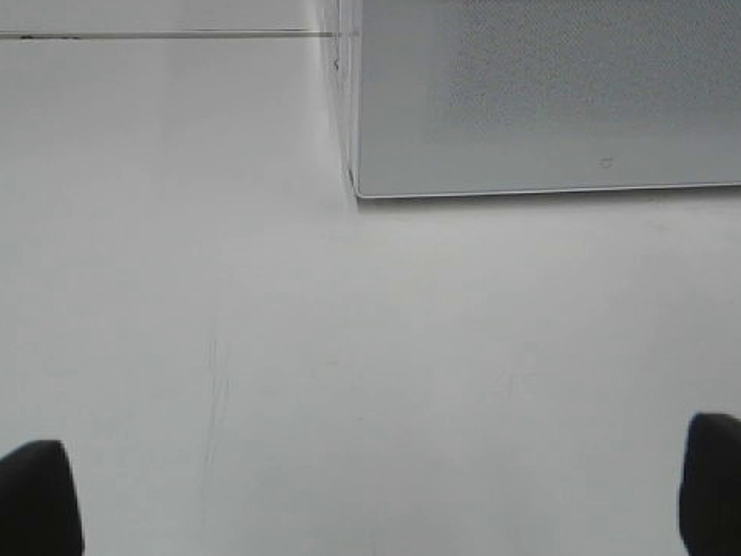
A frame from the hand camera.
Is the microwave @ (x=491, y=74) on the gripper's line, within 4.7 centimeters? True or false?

false

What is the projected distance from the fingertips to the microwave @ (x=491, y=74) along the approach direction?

The microwave @ (x=491, y=74) is 379 millimeters ahead.

